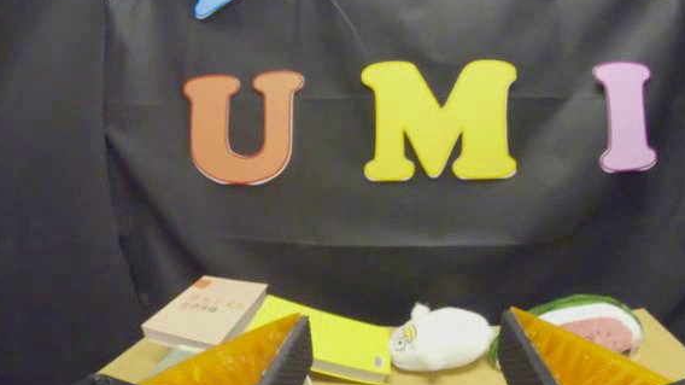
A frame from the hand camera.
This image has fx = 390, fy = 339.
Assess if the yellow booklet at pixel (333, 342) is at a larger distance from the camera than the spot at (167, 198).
no
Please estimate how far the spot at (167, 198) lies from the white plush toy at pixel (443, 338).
728 millimetres
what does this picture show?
a robot gripper's orange fingers are reaching toward a tabletop with books and soft toys, in front of a black cloth with big colorful letters on it.
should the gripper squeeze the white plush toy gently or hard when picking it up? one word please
gently
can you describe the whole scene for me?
a light brown tabletop holds a pale book and a yellow one on the left, a white plush toy near the middle and a watermelon-like item on the right. behind it hangs a black cloth with an orange u, a yellow m and a light purple i, plus a bit of a blue shape at the top. two orange and black gripper fingers poke in from the bottom.
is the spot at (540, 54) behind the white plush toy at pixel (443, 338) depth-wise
yes
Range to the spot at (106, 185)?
916 millimetres
